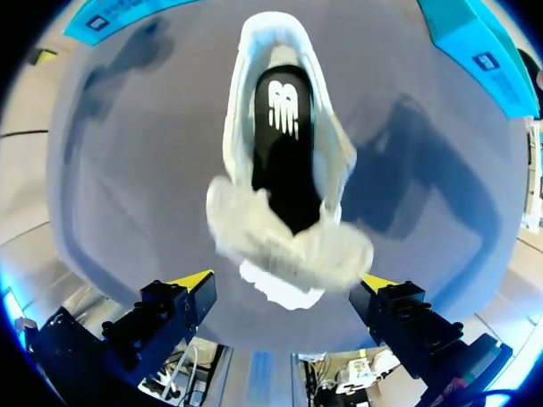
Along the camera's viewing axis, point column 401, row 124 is 191 mm out.
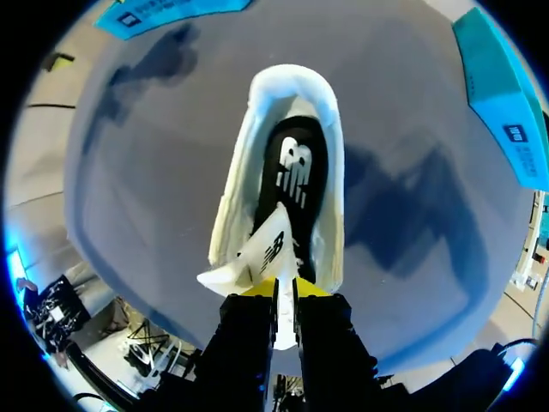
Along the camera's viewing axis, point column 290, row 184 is 158 mm out.
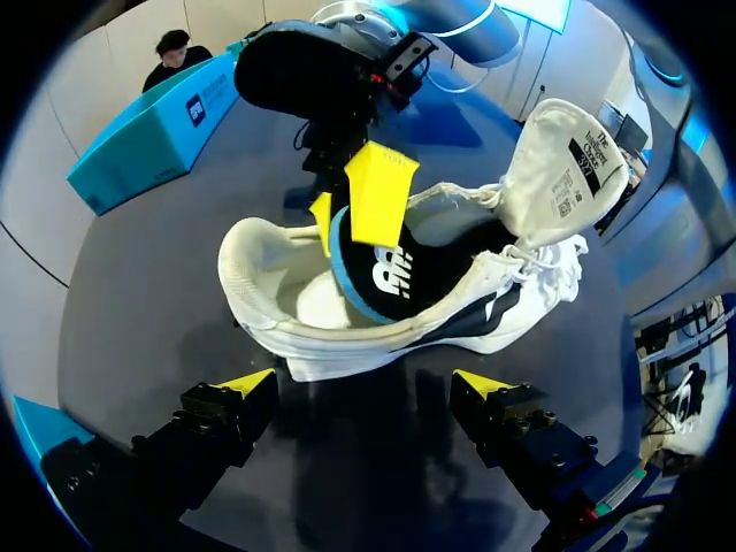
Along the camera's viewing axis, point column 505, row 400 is 69 mm out.
